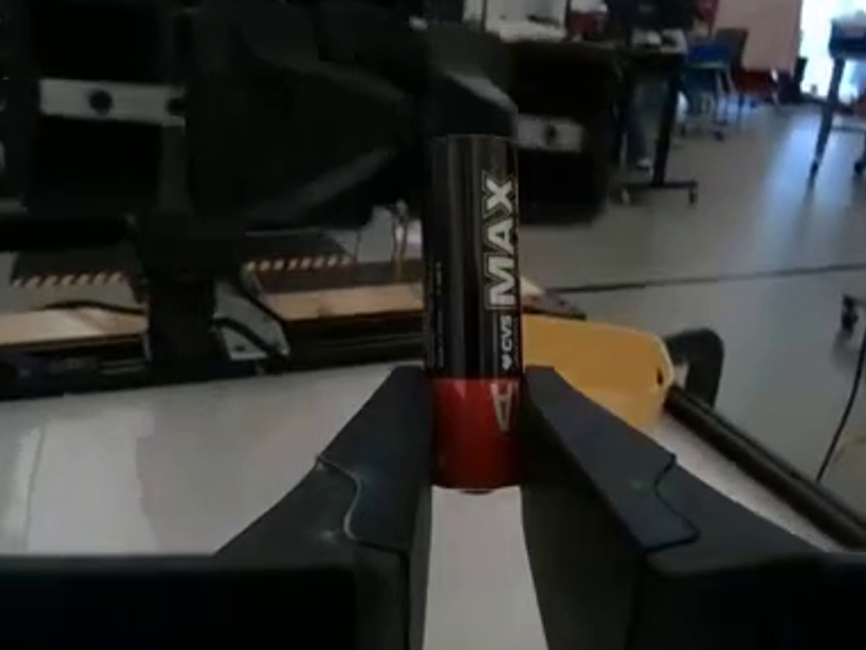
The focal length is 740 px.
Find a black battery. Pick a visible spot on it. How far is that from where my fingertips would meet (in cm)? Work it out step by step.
Where the fingertips would meet: at (468, 399), depth: about 10.9 cm
Black battery: at (471, 271), depth: about 9.7 cm
Forward = object depth - fingertip depth = 9.7 - 10.9 = -1.2 cm
Right of the fingertips: about -0.1 cm
Down from the fingertips: about -1.9 cm
Total distance = sqrt(forward^2 + right^2 + down^2) = sqrt((-1.2)^2 + (-0.1)^2 + (-1.9)^2) = 2.2 cm
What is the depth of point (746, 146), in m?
5.809
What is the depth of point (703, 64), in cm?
514.7
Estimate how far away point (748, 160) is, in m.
5.777
